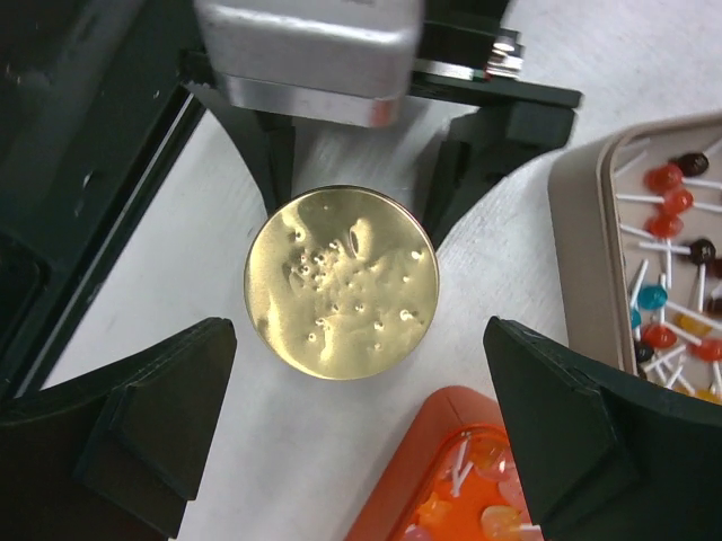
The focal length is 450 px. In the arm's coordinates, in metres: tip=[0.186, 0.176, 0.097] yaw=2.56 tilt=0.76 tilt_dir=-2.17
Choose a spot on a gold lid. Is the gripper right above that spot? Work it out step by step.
Gold lid: pixel (342, 284)
Spot straight below the gripper: (350, 304)
Error right in the image ~ -0.003 m
Error up in the image ~ 0.009 m
Image right, in the arm's axes = (cos(yaw), sin(yaw)) = (cos(2.56), sin(2.56)) = (-0.836, 0.549)
Image up, in the arm's axes = (-sin(yaw), cos(yaw)) = (-0.549, -0.836)
Move = error right * image right + error up * image up = -0.003 * (-0.836, 0.549) + 0.009 * (-0.549, -0.836) = (-0.002, -0.009) m
New position = tip + move = (0.186, 0.176) + (-0.002, -0.009) = (0.184, 0.167) m
Length of the move = sqrt((-0.002)**2 + (-0.009)**2) = 0.009 m
Lined up (within 0.02 m)? 0.009 < 0.02, so yes
